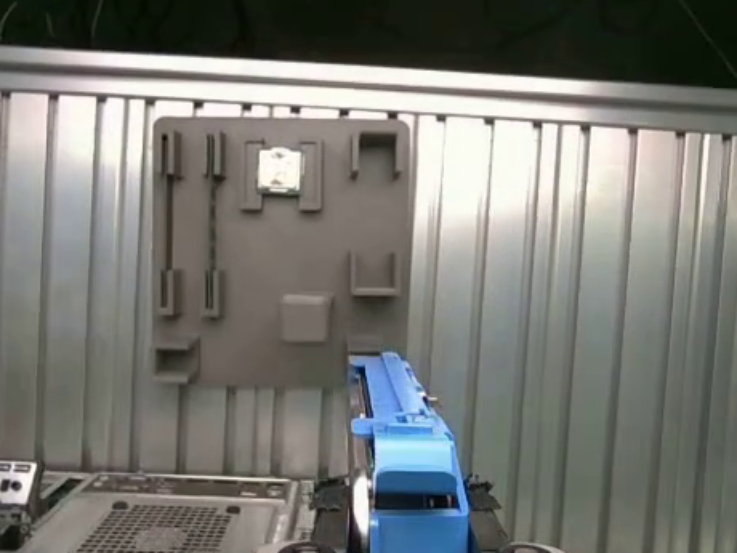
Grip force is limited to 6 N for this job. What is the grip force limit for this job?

The grip force limit is 6 N.

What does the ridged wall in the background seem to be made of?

It seems to be made of shiny, silvery metal.

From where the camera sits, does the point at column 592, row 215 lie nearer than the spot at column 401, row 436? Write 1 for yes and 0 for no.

0

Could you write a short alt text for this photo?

A bright blue part is held up in front of a grey panel with raised holders, mounted on a ridged metallic wall.

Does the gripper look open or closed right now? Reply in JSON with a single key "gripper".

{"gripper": "closed"}

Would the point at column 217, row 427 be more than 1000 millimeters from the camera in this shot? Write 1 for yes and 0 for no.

0

